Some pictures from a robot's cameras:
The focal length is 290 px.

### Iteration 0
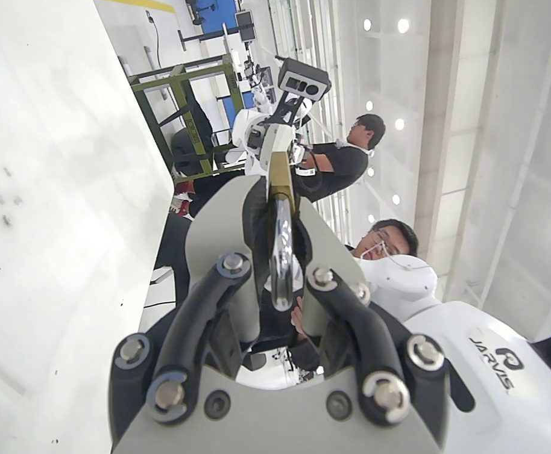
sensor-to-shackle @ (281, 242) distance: 0.111 metres
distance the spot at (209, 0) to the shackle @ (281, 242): 5.895 metres
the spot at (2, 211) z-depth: 0.243 metres

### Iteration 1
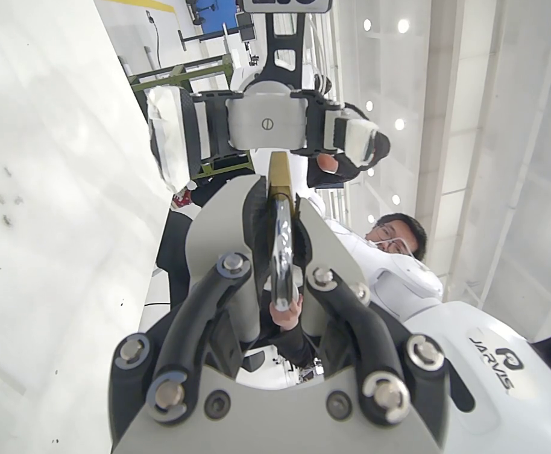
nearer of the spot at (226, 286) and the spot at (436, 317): The spot at (226, 286)
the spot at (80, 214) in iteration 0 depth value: 0.348 metres
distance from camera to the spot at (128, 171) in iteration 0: 0.486 metres
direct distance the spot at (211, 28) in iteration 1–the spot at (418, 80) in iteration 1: 3.502 metres
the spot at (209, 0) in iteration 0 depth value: 4.481 metres
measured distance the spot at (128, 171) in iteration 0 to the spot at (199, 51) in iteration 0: 4.872 metres
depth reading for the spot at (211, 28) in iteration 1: 4.594 metres
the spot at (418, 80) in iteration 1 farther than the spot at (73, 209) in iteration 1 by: 3.778 metres
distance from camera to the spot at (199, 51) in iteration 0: 4.408 metres
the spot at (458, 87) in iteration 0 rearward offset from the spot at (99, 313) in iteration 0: 3.015 metres
